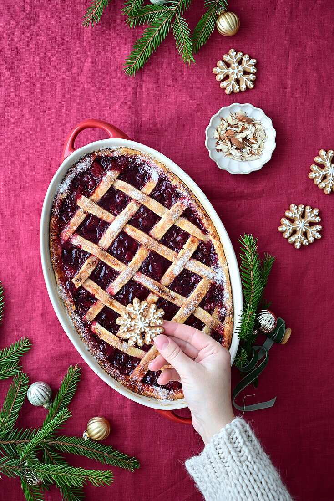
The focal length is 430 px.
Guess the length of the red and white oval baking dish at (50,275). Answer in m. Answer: 0.348 metres
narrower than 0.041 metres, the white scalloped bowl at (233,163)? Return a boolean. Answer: false
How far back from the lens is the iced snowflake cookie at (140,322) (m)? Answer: 0.466 metres
